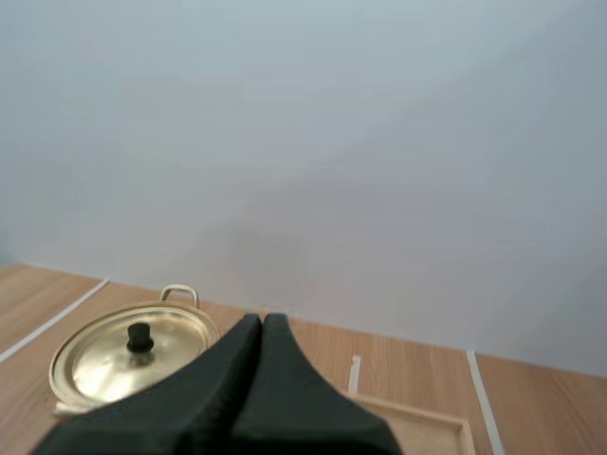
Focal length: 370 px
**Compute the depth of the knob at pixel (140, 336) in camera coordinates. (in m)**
0.385

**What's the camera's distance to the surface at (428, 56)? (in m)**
0.400

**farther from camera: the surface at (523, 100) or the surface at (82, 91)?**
surface at (82, 91)

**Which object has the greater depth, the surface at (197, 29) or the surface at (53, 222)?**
surface at (53, 222)

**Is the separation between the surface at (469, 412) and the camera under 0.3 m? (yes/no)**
no

